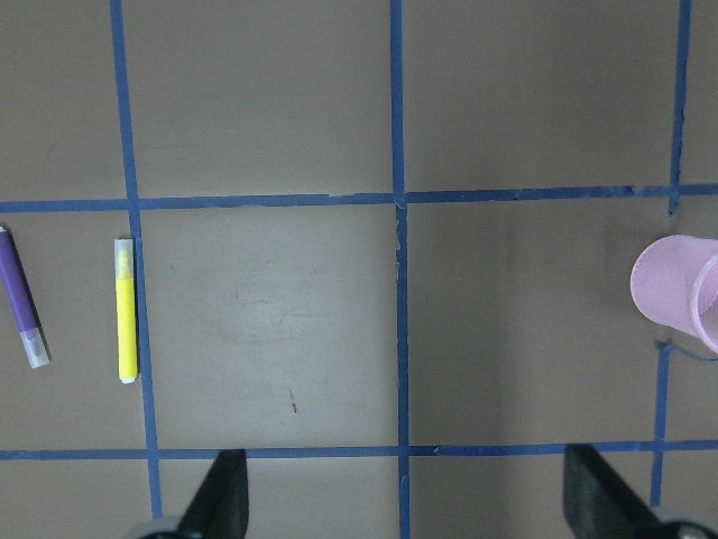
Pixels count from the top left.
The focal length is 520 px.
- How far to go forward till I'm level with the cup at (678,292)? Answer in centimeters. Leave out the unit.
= 23.6
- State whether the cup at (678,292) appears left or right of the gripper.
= right
